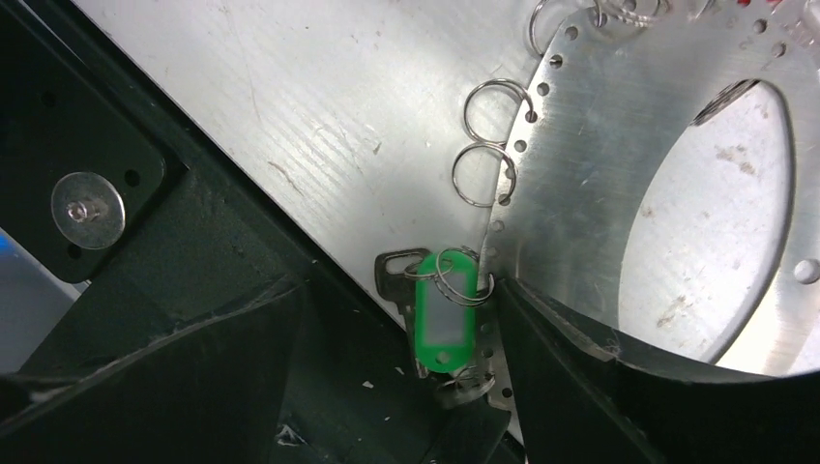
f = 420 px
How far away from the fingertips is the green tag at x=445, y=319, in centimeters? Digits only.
2.5
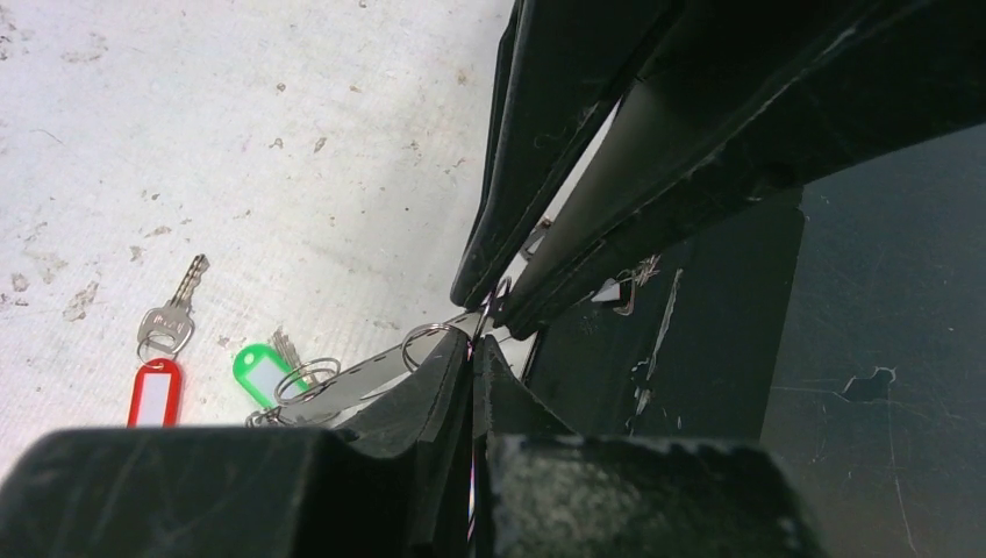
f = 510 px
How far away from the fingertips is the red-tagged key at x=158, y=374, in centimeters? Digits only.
19.1
